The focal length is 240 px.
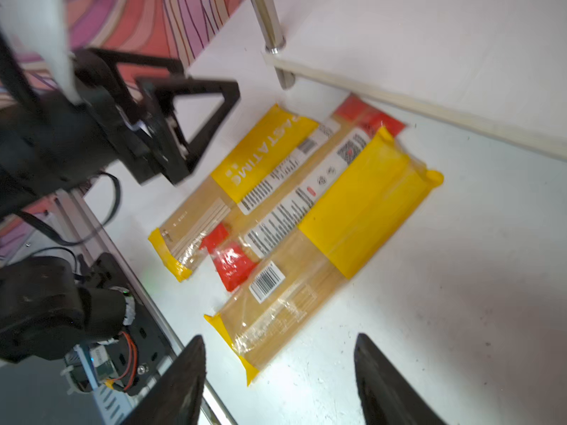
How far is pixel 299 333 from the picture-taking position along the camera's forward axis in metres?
0.268

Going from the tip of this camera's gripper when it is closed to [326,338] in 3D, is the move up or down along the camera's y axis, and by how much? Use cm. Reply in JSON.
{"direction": "down", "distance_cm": 7.7}

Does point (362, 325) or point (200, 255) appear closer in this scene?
point (362, 325)

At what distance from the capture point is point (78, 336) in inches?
10.18

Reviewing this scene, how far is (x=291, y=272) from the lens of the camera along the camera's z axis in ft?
0.859

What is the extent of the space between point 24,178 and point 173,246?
7.25 inches

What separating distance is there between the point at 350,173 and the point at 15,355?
0.387m

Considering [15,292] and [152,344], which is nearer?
[15,292]

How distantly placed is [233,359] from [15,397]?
0.360 meters

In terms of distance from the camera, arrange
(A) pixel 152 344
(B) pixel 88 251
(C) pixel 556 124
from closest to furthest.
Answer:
(C) pixel 556 124 < (A) pixel 152 344 < (B) pixel 88 251

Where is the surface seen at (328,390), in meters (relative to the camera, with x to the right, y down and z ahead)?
(0.045, 0.169, 0.243)

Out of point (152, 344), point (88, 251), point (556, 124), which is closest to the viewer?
point (556, 124)

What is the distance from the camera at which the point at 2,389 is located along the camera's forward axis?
0.353 m

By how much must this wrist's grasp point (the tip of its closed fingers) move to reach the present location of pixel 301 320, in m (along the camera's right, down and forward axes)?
(0.023, 0.057, 0.157)

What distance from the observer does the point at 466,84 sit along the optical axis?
23.7cm

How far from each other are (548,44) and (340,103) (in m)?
0.203

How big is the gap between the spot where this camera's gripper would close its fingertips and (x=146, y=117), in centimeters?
14.5

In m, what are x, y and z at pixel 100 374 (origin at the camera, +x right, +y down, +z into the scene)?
(-0.237, 0.197, 0.301)

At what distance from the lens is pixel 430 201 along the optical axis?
10.76 inches

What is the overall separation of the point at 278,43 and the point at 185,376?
0.359m

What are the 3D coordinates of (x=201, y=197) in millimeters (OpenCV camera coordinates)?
(-117, -20, 334)

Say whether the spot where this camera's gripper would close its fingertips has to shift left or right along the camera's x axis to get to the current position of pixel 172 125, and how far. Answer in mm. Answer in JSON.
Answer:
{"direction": "left", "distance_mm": 71}

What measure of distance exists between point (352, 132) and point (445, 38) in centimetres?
12.6

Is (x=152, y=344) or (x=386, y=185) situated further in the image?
(x=152, y=344)

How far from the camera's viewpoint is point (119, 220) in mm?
402

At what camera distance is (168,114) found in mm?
153

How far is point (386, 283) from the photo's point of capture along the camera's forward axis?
0.850 feet
